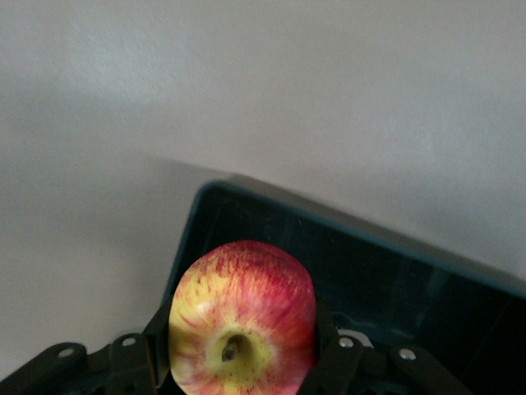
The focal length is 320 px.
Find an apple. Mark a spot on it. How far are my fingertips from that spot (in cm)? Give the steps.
Where the fingertips would meet: at (245, 321), depth: about 16.4 cm
Apple: at (244, 319), depth: about 11.9 cm
Forward = object depth - fingertip depth = 11.9 - 16.4 = -4.5 cm
Right of the fingertips: about 0.2 cm
Down from the fingertips: about -1.8 cm
Distance = sqrt(forward^2 + right^2 + down^2) = sqrt((-4.5)^2 + 0.2^2 + (-1.8)^2) = 4.9 cm
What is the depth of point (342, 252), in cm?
30.2
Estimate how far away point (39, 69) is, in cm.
27.5
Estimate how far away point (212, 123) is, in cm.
28.2
